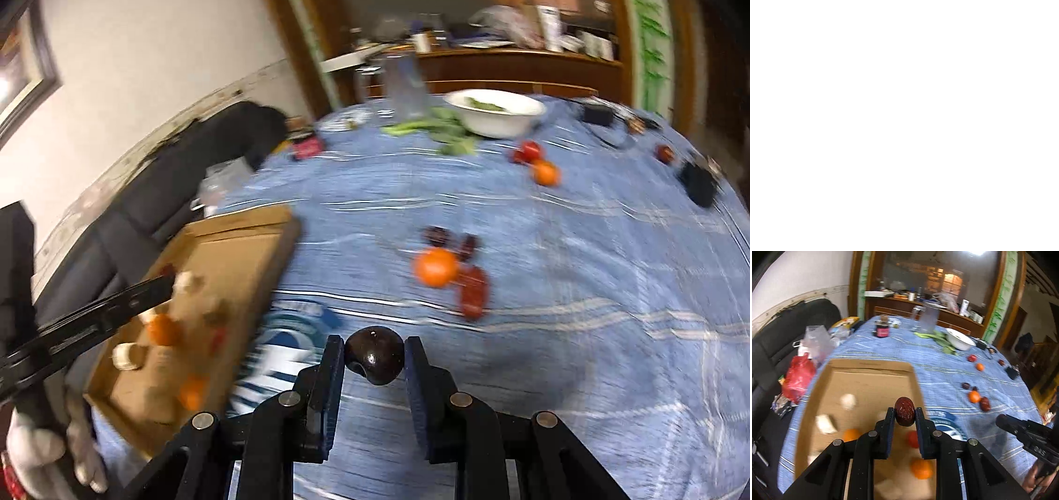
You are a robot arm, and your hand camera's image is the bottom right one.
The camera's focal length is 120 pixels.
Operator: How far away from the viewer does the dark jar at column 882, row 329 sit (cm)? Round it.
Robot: Estimated at 41 centimetres.
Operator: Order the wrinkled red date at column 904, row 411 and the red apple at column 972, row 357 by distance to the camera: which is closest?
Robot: Closer: the wrinkled red date
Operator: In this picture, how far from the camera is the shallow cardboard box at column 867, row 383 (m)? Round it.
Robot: Its depth is about 0.25 metres.
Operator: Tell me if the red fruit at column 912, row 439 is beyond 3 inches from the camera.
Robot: yep
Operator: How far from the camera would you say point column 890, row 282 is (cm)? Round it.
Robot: About 97 centimetres from the camera.
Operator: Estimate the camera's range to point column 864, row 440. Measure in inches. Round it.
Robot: Looks like 3 inches.
